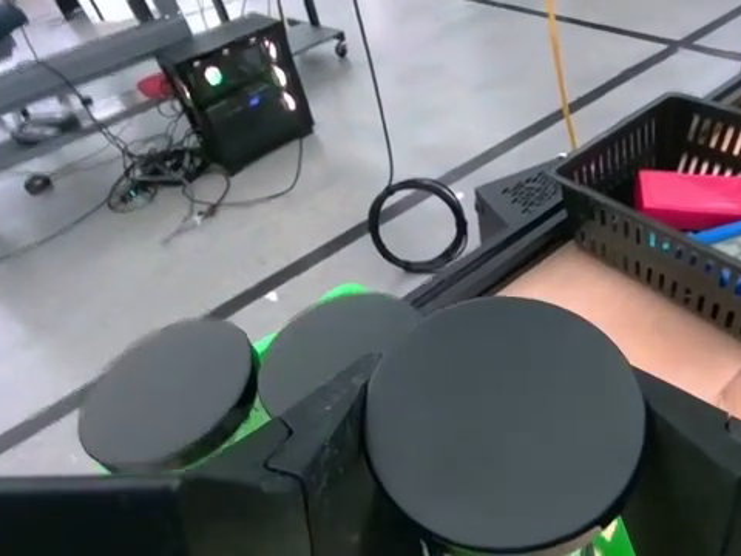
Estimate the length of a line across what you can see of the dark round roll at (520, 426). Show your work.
Real size: about 4.2 cm
Opposite edges: (365, 426), (644, 426)
Size in pixels = 644 - 365 = 279 px
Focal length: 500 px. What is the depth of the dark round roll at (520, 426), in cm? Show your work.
Depth = focal length * real size / size in pixels = 500 * 4.2 / 279 = 7.5 cm
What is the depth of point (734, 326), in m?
0.224
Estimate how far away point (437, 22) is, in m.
3.007
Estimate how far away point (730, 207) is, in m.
0.252
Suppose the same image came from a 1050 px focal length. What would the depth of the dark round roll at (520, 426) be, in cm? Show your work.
Depth = focal length * real size / size in pixels = 1050 * 4.2 / 279 = 15.8 cm
